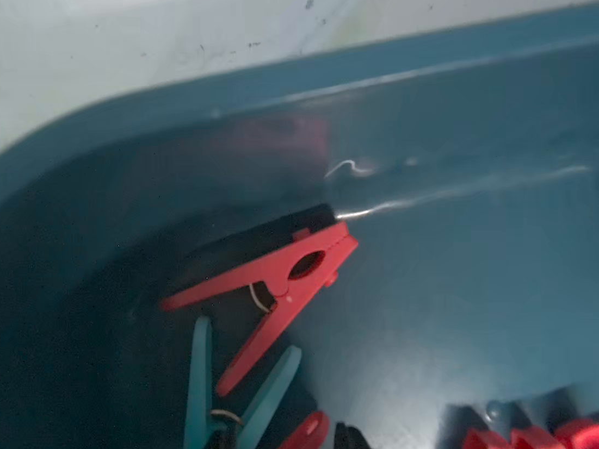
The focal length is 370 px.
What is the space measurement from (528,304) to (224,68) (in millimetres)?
114

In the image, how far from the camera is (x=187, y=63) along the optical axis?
0.111 metres

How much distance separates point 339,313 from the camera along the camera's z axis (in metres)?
0.108

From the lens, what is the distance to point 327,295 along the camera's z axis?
108 mm

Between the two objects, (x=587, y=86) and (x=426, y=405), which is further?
(x=426, y=405)

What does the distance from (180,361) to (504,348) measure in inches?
3.77

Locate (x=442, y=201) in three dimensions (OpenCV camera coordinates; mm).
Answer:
(42, -6, 111)

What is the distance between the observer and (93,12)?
0.109 meters

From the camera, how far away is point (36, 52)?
107mm

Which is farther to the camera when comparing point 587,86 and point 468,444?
point 468,444

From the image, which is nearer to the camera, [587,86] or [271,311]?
[587,86]

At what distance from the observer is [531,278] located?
0.113 m

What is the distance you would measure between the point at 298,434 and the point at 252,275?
1.74 inches

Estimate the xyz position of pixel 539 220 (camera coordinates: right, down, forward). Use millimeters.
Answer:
(72, -1, 113)

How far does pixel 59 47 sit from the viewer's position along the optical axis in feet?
0.354

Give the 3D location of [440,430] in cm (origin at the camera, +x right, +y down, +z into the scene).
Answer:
(4.2, 5.7, 11.0)

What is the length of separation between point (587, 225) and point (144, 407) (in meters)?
0.140

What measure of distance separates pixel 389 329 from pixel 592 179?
0.248 feet

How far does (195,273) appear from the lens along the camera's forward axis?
0.105 m

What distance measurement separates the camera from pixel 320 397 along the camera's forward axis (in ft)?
0.353

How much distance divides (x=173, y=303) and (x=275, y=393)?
37 millimetres
